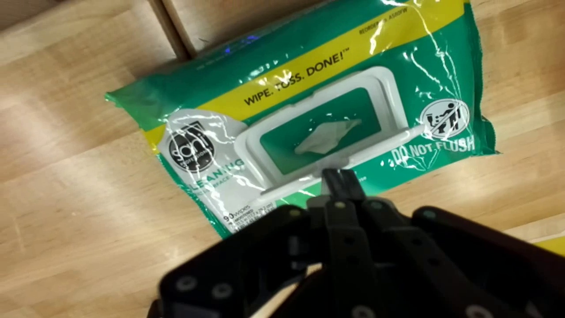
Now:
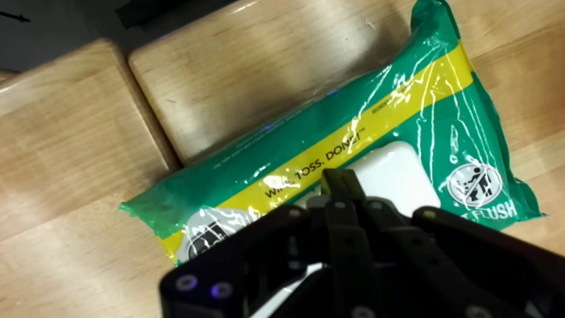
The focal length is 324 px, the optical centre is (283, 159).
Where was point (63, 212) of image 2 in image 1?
[107, 140]
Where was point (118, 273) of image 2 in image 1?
[158, 193]
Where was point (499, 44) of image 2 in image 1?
out of view
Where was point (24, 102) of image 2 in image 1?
[63, 35]
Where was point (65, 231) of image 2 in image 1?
[109, 156]
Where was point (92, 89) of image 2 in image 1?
[128, 25]
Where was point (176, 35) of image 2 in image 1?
out of view
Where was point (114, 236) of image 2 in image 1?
[153, 162]
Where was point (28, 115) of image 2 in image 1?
[68, 49]
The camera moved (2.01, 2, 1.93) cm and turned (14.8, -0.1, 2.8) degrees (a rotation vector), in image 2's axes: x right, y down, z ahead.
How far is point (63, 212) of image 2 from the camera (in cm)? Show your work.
Match in image 1: (107, 140)
Lens distortion: small
Without the rotation = (107, 140) rotated by (-14.8, 0.1, -2.8) degrees = (105, 233)
Parallax in x = 105 − 63 = 42 px
Pixels from centre = 105 − 283 = -178 px
Depth = (focal length × move right − pixels from centre × move ahead) / parallax = (324 × 2.01 − (-178) × 1.93) / 42 = (651.24 − (-343.54)) / 42 = 994.78 / 42 = 23.7 cm
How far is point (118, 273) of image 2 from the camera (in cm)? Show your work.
Match in image 1: (158, 193)
Lens distortion: small
Without the rotation = (158, 193) rotated by (-14.8, 0.1, -2.8) degrees = (154, 289)
Parallax in x = 154 − 118 = 36 px
Pixels from centre = 154 − 283 = -129 px
Depth = (focal length × move right − pixels from centre × move ahead) / parallax = (324 × 2.01 − (-129) × 1.93) / 36 = (651.24 − (-248.97)) / 36 = 900.21 / 36 = 25.0 cm
